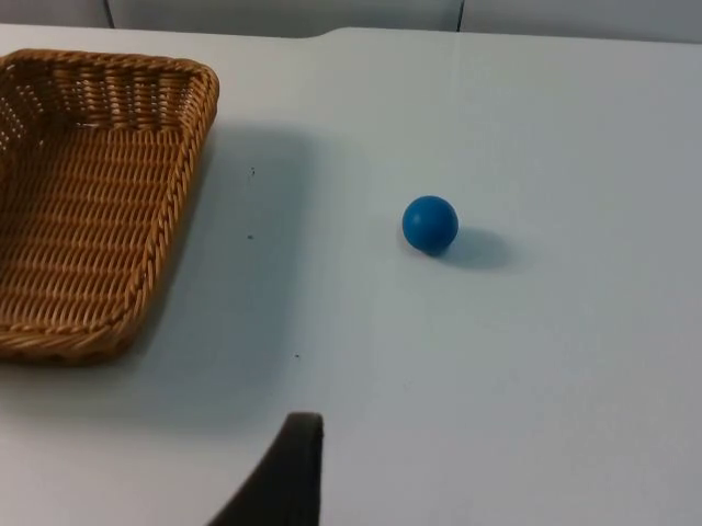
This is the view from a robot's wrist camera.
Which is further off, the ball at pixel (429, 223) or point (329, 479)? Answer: ball at pixel (429, 223)
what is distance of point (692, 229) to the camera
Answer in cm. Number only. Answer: 52.6
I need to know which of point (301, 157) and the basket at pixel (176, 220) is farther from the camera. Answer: point (301, 157)
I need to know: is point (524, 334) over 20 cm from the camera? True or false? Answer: true
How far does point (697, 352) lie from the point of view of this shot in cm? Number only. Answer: 45.4
